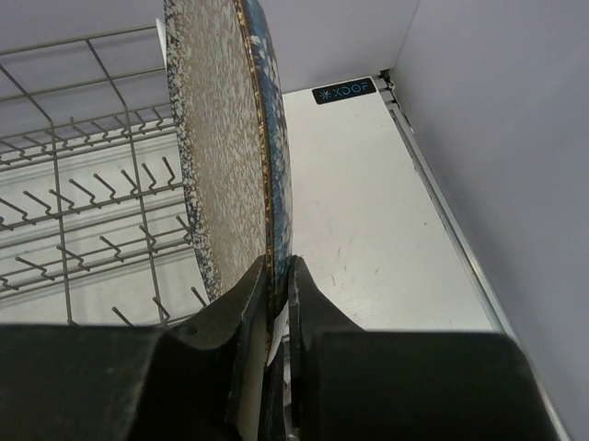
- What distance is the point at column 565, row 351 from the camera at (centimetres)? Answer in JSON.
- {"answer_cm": 44.7}
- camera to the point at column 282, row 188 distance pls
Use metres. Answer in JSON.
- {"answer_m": 0.117}
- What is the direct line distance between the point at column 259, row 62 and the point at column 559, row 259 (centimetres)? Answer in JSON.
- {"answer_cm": 45.4}
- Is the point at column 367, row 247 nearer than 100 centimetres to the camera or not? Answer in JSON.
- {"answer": true}
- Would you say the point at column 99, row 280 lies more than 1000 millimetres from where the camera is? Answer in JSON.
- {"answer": false}
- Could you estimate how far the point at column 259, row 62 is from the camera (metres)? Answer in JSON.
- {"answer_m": 0.110}
